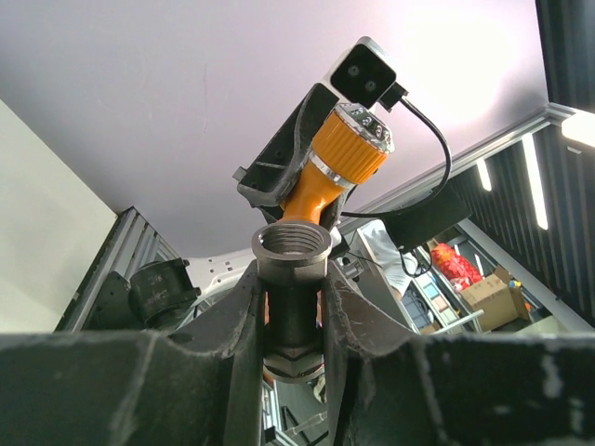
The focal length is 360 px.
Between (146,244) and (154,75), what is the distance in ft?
1.112

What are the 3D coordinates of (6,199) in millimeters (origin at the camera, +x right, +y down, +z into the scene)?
(-408, -34, 498)

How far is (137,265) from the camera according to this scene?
2.280ft

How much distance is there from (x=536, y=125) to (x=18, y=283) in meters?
1.013

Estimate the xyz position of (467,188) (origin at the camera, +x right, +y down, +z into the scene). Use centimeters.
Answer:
(223.4, -47.6, 482.1)

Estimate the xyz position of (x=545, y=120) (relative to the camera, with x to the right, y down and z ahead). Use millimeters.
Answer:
(554, -234, 809)

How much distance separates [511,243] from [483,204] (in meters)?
0.581

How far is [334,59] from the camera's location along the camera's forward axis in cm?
69.9

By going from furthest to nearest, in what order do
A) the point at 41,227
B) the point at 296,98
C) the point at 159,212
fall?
the point at 159,212
the point at 296,98
the point at 41,227

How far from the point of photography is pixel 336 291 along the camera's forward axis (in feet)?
0.347

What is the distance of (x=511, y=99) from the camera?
2.614ft

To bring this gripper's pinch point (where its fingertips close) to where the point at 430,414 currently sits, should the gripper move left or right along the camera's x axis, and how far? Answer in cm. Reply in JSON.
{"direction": "right", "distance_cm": 1.6}

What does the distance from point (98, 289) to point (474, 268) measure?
4.522 metres

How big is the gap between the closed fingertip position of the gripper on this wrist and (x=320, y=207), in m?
0.054

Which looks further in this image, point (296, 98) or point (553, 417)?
point (296, 98)

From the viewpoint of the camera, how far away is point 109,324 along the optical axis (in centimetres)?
51.0

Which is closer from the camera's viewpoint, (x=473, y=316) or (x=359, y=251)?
(x=359, y=251)

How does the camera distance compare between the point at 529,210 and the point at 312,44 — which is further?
the point at 529,210

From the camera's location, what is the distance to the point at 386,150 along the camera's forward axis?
0.181m

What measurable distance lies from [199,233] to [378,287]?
1.790ft

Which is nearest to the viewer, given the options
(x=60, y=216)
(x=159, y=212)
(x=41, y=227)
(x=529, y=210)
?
(x=41, y=227)

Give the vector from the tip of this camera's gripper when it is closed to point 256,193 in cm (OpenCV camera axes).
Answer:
(-2.5, -3.7, 7.3)

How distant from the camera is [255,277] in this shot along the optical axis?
12.0 centimetres

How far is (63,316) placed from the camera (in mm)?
486

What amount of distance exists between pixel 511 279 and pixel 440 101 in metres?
4.123

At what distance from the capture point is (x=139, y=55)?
2.106ft

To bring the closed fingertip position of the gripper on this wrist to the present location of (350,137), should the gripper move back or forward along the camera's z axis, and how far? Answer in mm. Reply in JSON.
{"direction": "forward", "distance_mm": 25}
